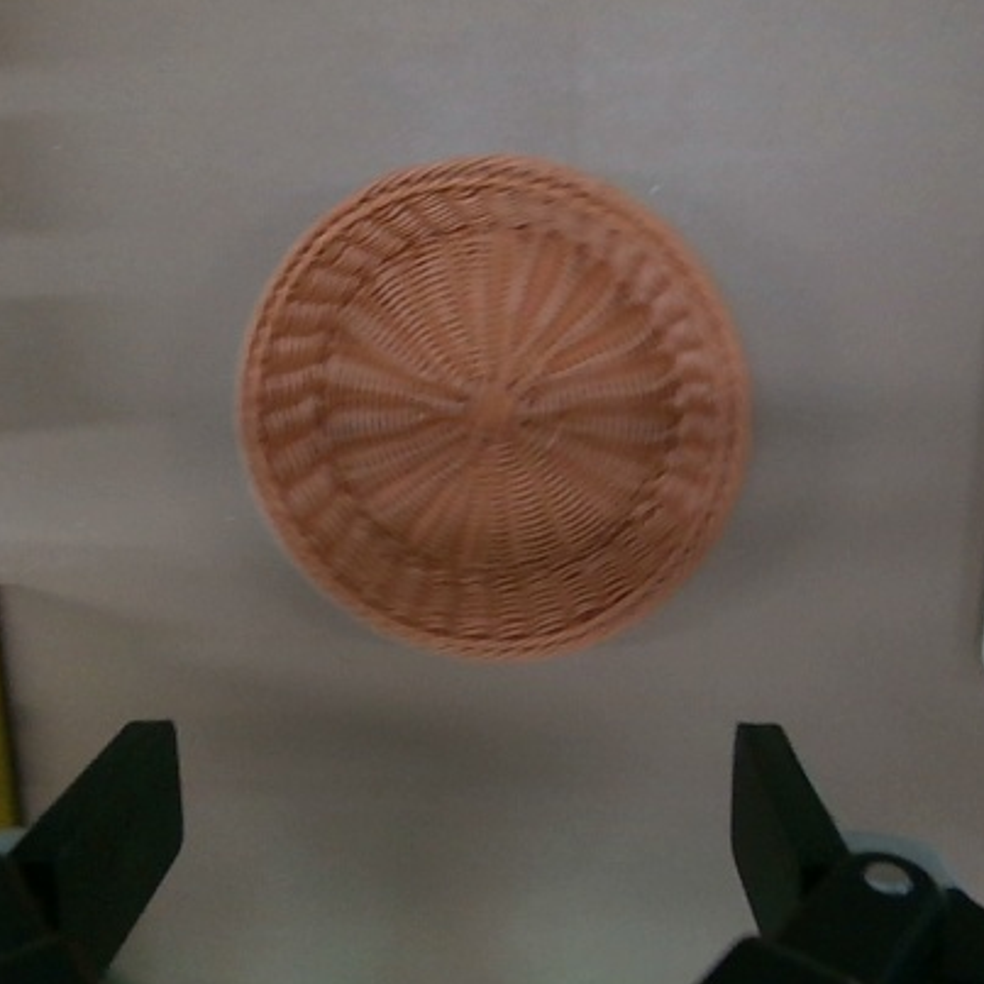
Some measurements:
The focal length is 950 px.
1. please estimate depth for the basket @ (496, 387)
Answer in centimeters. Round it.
about 58 cm
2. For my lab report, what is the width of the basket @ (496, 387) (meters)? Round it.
about 0.29 m
